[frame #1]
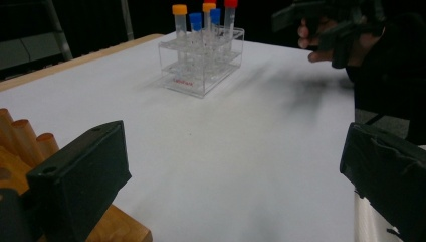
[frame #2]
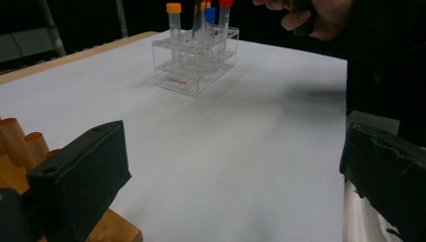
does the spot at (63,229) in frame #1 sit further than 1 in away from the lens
yes
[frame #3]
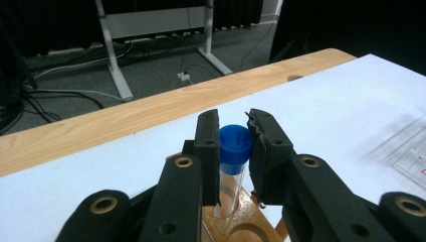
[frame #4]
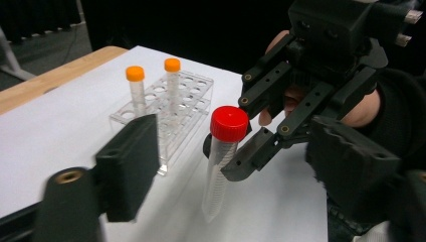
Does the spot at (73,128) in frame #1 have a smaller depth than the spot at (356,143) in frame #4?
no
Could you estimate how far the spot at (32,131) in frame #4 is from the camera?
about 12.8 in
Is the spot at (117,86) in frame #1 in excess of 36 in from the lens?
no
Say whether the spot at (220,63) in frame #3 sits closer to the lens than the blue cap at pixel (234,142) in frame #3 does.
no
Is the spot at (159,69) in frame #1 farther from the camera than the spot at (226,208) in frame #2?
yes
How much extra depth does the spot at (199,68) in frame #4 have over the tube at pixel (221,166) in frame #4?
about 15.9 in
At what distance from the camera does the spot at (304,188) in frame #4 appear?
about 11.9 in
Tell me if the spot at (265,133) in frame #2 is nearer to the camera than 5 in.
no
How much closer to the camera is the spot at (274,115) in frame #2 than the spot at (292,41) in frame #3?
44.6 in
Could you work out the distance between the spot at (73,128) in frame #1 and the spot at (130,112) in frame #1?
about 2.8 in
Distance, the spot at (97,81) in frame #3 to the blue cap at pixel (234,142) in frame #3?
about 64.4 in
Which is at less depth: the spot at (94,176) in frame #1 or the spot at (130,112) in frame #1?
the spot at (94,176) in frame #1
